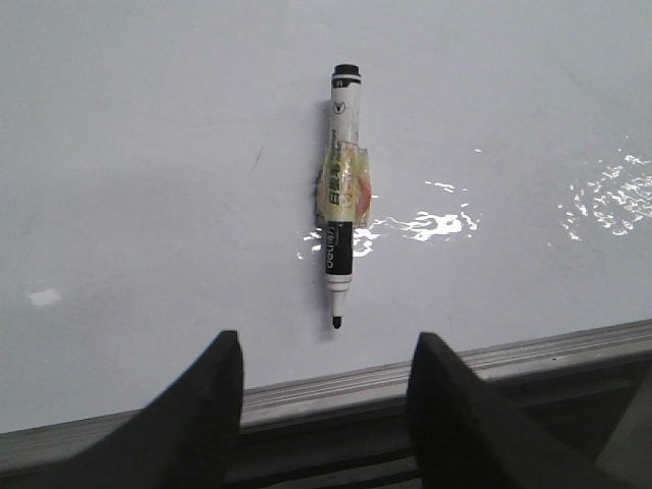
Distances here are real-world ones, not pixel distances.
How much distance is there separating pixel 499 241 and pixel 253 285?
0.466 feet

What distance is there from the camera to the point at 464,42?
0.908 ft

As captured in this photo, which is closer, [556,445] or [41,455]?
[556,445]

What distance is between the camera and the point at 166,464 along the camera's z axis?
0.065 metres

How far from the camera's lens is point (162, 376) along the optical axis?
0.259m

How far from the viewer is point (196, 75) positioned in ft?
0.847

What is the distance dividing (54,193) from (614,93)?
0.311 m

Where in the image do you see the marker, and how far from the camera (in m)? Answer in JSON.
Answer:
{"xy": [341, 204], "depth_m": 0.242}

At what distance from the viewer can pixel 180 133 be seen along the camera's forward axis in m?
0.258

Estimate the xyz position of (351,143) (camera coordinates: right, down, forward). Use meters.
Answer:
(0.012, -0.039, 0.241)

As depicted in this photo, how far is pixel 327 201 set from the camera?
0.246 meters

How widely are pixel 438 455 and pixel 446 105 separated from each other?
8.63 inches

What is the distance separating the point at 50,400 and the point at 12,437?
0.080 ft

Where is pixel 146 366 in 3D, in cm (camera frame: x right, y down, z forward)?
(-9.2, 7.2, 25.7)

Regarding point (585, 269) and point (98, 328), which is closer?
point (98, 328)

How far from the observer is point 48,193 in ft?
0.823

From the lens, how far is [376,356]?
0.278m

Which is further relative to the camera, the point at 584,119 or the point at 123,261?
the point at 584,119
